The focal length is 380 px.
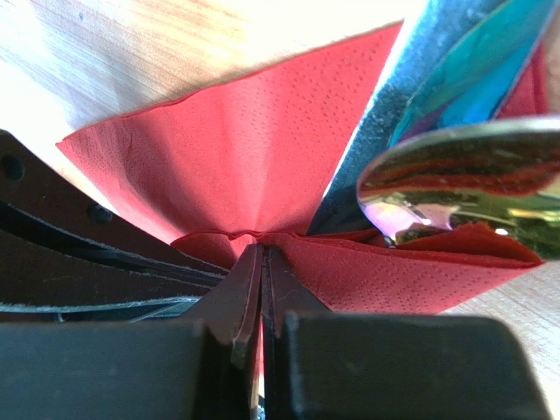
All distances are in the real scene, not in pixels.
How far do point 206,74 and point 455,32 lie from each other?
6.7cm

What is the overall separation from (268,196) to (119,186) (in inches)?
3.51

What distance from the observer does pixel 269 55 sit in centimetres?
9.1

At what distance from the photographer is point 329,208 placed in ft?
0.377

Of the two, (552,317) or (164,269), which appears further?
(164,269)

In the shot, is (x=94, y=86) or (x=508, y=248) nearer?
(x=508, y=248)

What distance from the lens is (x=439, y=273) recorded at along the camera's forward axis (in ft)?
0.323

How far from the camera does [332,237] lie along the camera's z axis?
0.119m

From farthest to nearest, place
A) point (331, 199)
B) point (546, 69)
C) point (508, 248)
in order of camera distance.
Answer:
point (331, 199) → point (508, 248) → point (546, 69)

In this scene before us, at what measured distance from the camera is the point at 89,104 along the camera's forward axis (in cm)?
16.2

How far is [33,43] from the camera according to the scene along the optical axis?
0.154m

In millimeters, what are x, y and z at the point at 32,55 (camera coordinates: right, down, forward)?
(-111, -70, 162)

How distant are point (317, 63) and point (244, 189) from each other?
0.056m

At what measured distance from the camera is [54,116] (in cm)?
19.4

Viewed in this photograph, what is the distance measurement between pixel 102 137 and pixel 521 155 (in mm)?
154

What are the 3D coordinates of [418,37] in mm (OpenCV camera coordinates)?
(26, -32, 70)

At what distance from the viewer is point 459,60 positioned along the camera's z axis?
0.226ft

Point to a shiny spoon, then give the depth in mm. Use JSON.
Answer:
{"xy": [499, 188], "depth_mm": 79}
